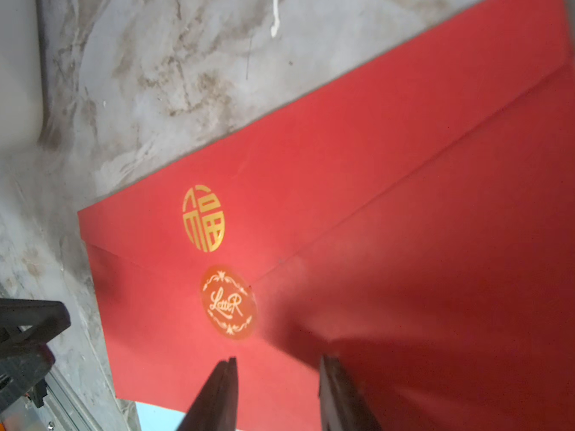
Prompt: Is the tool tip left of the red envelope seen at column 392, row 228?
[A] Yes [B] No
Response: A

